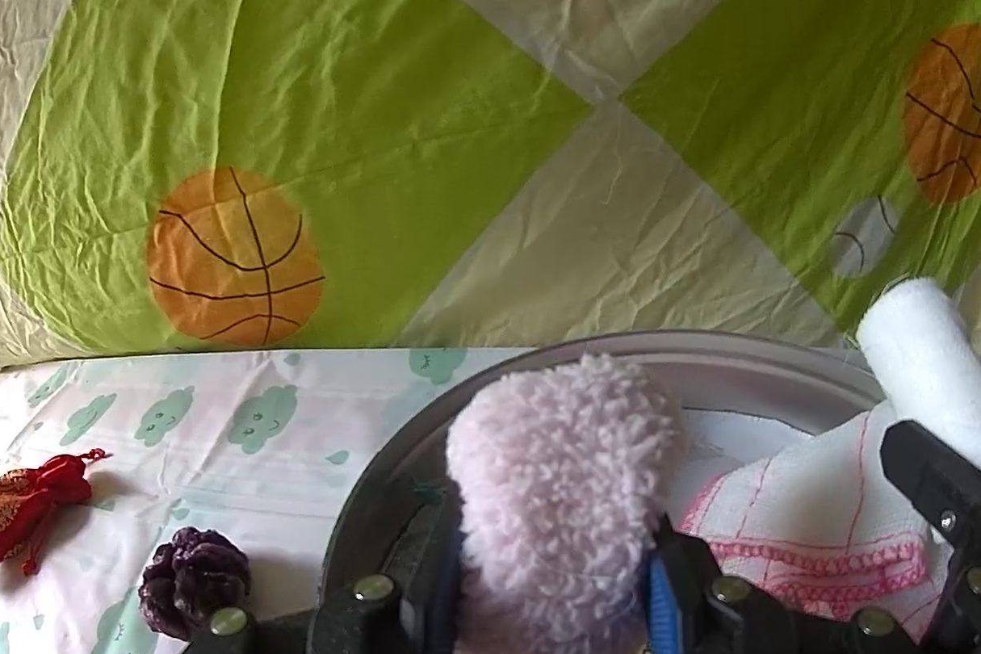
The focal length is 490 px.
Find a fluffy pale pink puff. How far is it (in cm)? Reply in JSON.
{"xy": [558, 514], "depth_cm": 9.2}
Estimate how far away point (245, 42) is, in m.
0.192
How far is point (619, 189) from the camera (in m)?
0.294
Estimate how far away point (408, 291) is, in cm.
32.3
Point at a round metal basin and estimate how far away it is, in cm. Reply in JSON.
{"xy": [645, 348], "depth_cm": 24.4}
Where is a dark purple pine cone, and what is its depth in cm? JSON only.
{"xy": [193, 583], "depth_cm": 14.3}
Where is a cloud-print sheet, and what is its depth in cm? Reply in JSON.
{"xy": [242, 433], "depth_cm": 26.7}
